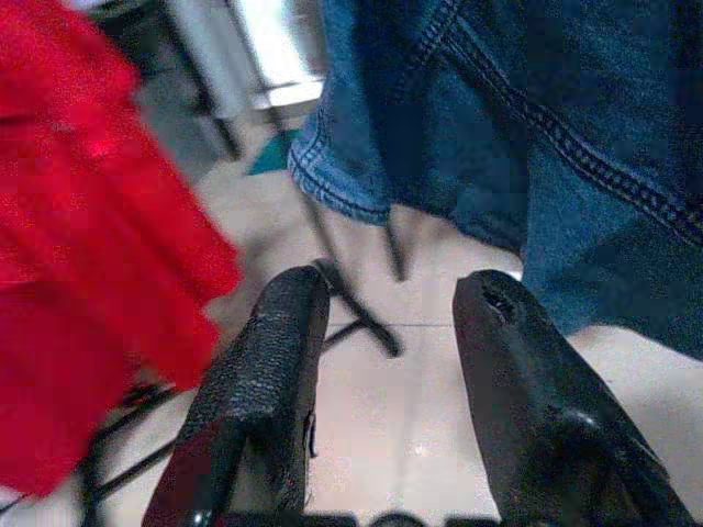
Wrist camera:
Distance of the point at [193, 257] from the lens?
0.788 metres
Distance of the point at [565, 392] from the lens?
0.061 metres
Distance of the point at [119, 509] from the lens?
0.837 metres
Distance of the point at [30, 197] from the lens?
0.590 metres
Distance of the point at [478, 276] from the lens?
0.092 metres
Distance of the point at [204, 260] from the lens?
0.807 metres
